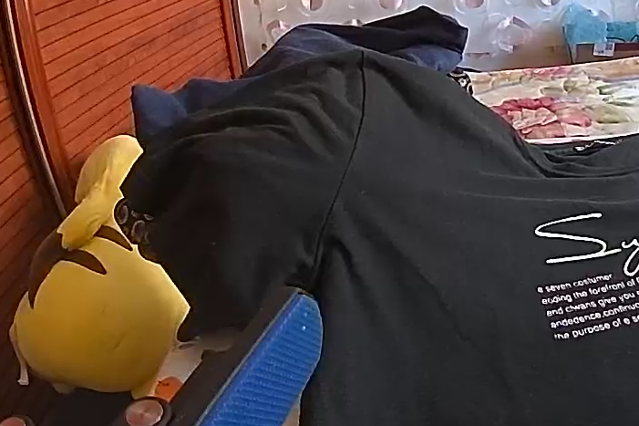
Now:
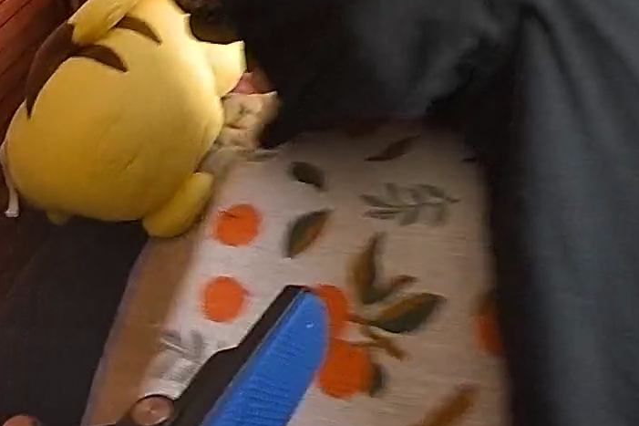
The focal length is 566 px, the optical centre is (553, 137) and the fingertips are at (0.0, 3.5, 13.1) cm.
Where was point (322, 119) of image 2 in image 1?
[210, 323]
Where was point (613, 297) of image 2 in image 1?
out of view
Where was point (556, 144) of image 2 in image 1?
[344, 338]
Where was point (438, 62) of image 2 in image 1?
[274, 283]
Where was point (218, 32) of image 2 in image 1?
[157, 256]
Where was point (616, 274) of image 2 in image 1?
[384, 418]
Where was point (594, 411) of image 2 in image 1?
out of view
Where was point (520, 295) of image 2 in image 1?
out of view
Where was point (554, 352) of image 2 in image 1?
out of view
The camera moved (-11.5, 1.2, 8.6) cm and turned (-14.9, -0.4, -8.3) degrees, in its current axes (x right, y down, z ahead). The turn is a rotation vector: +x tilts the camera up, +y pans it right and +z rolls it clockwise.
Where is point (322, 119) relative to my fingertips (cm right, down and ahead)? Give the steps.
Match in image 1: (210, 323)
Lens distortion: too large to triangulate
Depth by eye ≈ 20.2 cm
Right of the camera ≈ -8.8 cm
Down from the camera ≈ -0.7 cm
From the fingertips = (right, down, depth) - fingertips = (-8.8, -0.7, 20.2) - (0.0, 3.5, 13.1) = (-8.8, -4.2, 7.1) cm
Between the fingers? no
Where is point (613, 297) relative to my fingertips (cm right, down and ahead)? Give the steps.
Match in image 1: out of view, so can't triangulate
Depth by eye ≈ 17.6 cm
Right of the camera = (x - centre x) × depth / focal length = (613 - 553) × 17.6 / 566 = 1.9 cm
Down from the camera = (y - centre y) × depth / focal length = (297 - 137) × 17.6 / 566 = 5.0 cm
From the fingertips = (right, down, depth) - fingertips = (1.9, 5.0, 17.6) - (0.0, 3.5, 13.1) = (1.9, 1.5, 4.5) cm
Between the fingers? no
